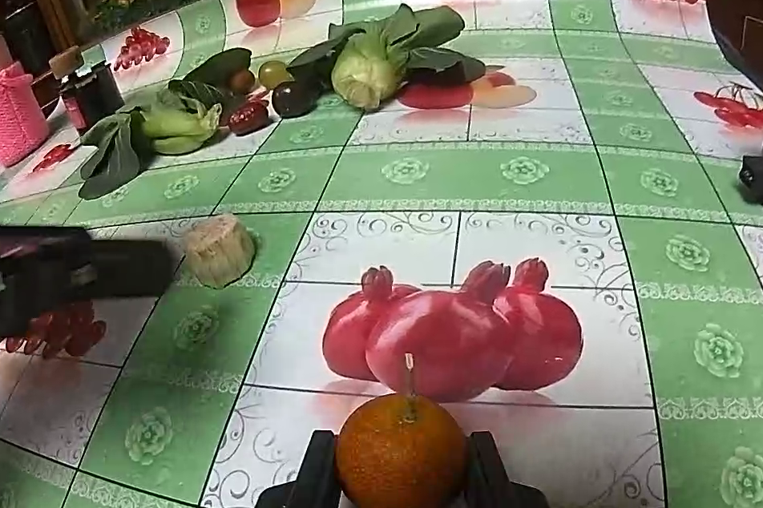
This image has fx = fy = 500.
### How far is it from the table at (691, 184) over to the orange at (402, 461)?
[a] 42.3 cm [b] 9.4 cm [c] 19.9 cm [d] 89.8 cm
c

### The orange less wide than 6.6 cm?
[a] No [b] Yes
b

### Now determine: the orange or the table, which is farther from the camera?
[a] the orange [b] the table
b

